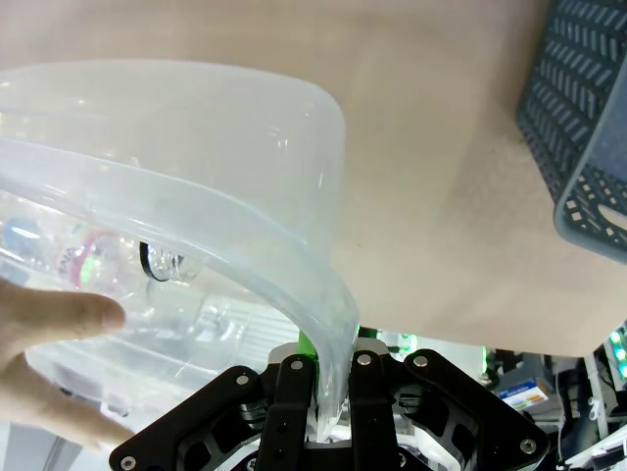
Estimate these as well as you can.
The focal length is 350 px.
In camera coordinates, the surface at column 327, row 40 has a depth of 0.235 m.
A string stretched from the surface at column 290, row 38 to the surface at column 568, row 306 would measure 0.432 m.
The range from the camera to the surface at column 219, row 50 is 0.252 m.
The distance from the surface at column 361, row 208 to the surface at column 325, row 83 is 0.123 m.
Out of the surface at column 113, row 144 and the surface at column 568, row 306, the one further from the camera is the surface at column 568, row 306.
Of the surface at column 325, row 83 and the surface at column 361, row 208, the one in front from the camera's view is the surface at column 325, row 83.
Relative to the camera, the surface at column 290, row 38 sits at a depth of 0.239 m.
